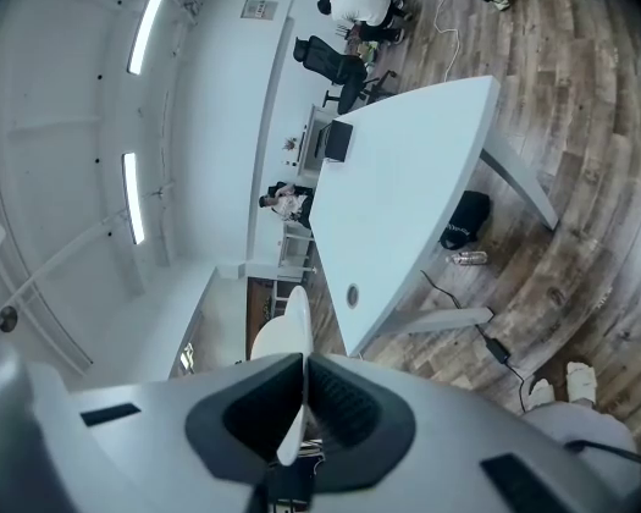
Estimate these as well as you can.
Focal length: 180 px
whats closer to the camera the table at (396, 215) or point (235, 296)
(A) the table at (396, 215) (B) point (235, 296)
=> A
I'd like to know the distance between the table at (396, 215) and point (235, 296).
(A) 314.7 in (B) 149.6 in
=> B
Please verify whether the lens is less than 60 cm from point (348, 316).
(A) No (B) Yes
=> B
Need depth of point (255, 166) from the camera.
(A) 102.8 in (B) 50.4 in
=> A
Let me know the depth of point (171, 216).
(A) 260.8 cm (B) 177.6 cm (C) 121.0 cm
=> A
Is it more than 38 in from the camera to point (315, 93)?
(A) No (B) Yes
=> B
